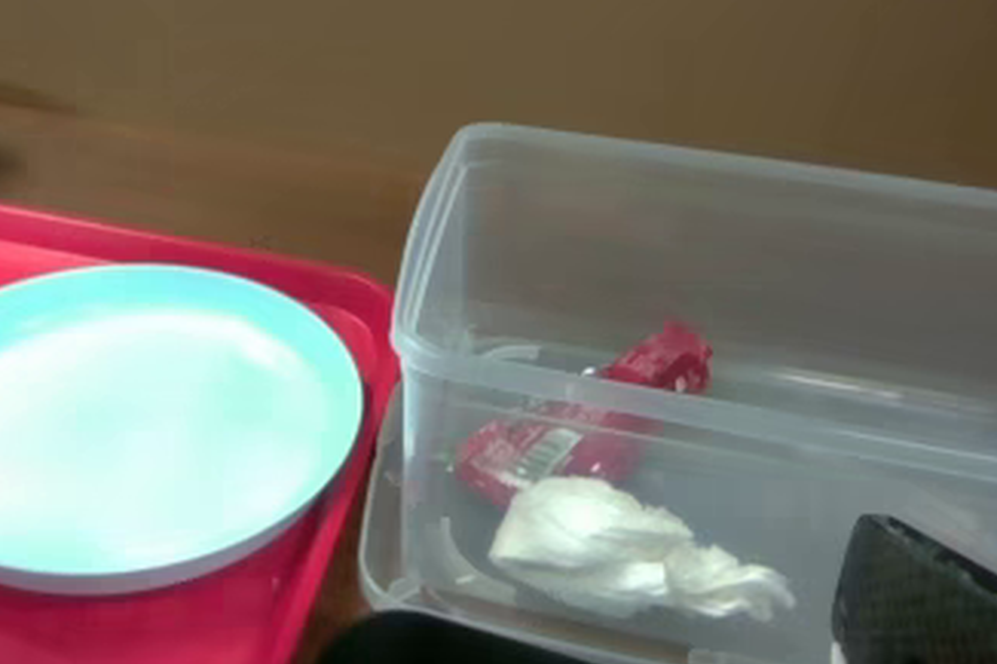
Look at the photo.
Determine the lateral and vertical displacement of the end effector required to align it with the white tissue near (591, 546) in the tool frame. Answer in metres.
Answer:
0.068 metres right / 0.146 metres down
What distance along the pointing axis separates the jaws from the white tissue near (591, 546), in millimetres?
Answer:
154 millimetres
